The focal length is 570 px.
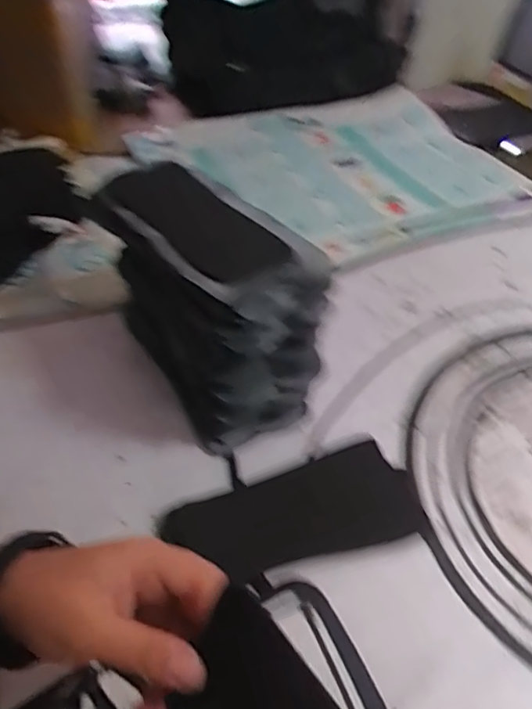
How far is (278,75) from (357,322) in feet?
2.05

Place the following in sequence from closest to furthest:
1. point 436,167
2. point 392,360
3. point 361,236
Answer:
1. point 392,360
2. point 361,236
3. point 436,167

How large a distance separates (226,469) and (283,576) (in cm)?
10.2

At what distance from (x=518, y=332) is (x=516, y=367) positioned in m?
0.05

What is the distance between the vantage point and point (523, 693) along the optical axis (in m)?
0.36

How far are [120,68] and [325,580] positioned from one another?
1.20 metres

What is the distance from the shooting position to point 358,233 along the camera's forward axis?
0.74m

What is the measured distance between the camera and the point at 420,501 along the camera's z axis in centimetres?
45.7

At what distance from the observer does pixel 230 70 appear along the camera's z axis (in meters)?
1.01

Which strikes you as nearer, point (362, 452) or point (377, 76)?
point (362, 452)

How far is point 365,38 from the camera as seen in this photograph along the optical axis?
972 mm

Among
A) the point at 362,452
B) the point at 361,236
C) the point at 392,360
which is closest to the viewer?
the point at 362,452

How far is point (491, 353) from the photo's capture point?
0.59 metres

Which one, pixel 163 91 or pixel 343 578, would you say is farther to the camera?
pixel 163 91

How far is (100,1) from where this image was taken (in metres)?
2.26

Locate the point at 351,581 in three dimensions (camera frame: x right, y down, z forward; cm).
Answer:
(6.3, 16.5, 41.5)

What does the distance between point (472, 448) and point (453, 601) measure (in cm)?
14.0

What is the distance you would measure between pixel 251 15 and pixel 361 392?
0.61 metres

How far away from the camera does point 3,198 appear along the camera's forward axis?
2.254ft

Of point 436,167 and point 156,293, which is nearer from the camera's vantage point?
point 156,293

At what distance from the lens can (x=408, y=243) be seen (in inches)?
28.83

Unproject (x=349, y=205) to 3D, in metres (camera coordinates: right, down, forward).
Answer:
(0.125, -0.223, 0.851)

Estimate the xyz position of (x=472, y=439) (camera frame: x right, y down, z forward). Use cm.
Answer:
(18.4, 7.6, 50.7)
